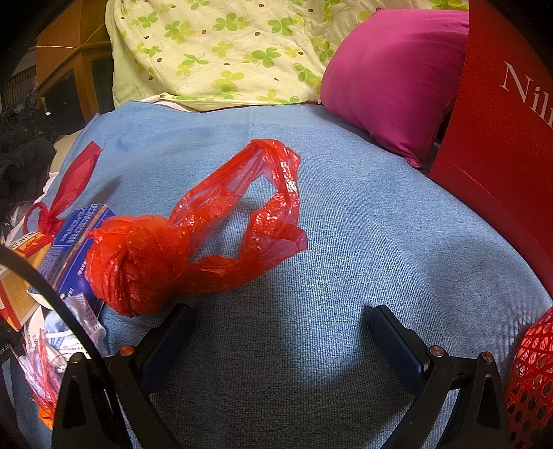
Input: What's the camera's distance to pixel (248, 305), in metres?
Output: approx. 0.112 m
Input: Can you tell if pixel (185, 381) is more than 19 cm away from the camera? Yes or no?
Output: no
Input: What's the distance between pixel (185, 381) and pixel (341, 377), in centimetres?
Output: approx. 7.8 cm
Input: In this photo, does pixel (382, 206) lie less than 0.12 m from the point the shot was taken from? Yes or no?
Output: no
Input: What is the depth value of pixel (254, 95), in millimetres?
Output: approx. 539 mm
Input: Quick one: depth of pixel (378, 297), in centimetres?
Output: approx. 11.2 cm
